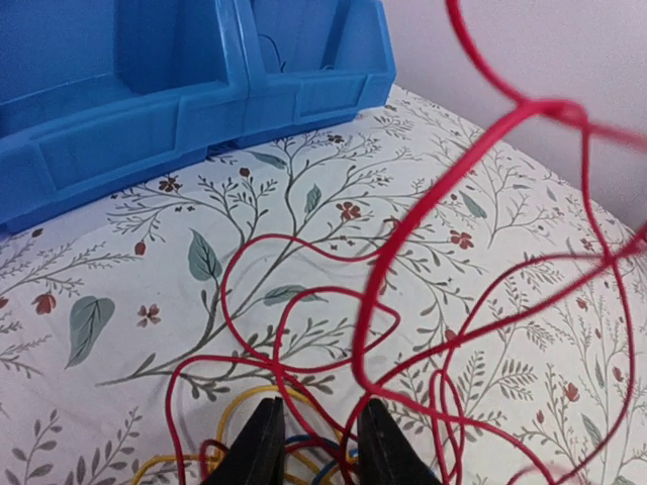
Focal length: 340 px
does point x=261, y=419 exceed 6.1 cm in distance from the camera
Yep
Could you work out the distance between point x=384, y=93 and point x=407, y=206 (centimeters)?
11.7 cm
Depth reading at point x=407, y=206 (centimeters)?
21.9 cm
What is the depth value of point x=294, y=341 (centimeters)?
13.3 cm
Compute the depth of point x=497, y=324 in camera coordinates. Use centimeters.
16.2 cm
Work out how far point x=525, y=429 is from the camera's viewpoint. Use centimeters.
11.9 cm
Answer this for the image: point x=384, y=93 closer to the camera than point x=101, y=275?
Nope
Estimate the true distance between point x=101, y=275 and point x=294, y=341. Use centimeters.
9.0 cm
